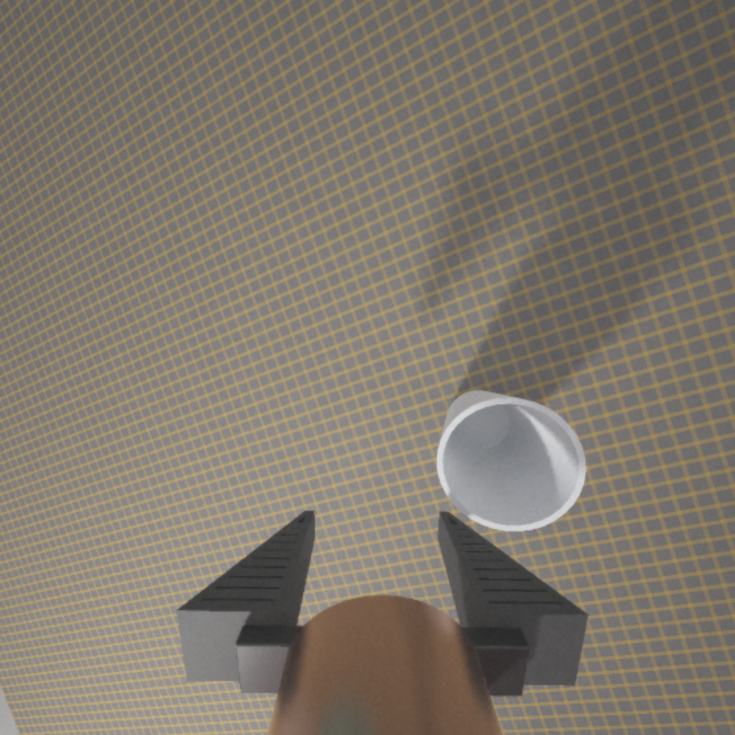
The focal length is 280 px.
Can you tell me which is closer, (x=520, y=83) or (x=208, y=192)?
(x=520, y=83)

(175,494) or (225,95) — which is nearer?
(225,95)

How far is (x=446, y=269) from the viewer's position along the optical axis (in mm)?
221

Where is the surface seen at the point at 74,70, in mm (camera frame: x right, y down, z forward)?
(-282, -286, 273)

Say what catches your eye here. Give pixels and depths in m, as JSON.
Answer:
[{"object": "cup", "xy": [509, 461], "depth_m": 0.197}]

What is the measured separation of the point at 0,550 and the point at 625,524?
0.687 metres

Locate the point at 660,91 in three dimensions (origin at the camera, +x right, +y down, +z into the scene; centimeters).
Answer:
(19.1, -18.0, 18.5)

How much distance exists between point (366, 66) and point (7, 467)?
1.891 ft

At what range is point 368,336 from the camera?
0.784 feet

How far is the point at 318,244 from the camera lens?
24.0 cm

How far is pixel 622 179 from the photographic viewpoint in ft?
0.634

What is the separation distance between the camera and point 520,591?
0.101 metres

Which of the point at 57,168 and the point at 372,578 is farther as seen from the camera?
the point at 57,168

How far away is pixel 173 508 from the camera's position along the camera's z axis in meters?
0.298

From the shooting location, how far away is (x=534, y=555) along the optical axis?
0.748 feet

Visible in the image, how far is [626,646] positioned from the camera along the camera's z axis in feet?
0.723

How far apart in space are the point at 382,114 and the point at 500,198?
0.113 m

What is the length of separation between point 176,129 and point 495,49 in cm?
27.0
